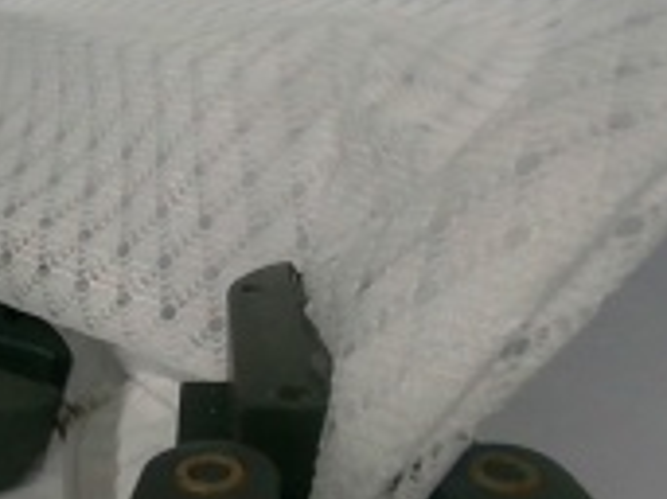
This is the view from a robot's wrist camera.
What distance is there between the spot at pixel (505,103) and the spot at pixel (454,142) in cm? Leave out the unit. 0.9
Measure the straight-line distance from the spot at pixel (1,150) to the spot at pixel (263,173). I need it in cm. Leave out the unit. 6.1
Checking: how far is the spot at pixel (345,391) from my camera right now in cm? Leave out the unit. 8.5
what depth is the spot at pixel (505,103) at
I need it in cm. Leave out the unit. 11.9
